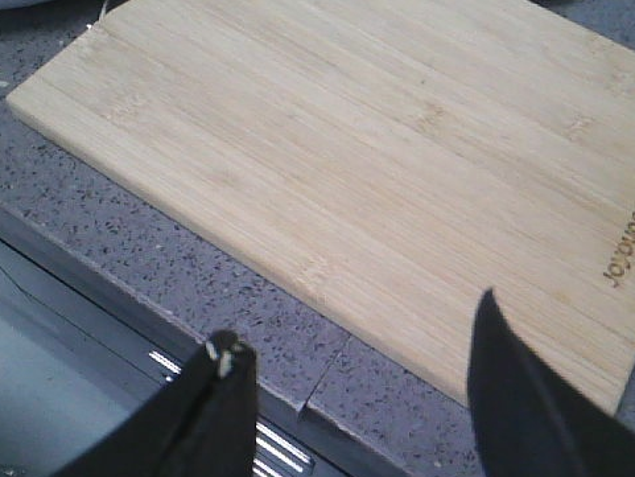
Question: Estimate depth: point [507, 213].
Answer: Around 12.8 inches.

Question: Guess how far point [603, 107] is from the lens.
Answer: Around 14.1 inches.

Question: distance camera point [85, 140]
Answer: Around 13.1 inches.

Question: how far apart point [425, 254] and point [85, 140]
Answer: Around 7.1 inches.

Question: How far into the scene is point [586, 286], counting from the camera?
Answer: Around 12.2 inches.

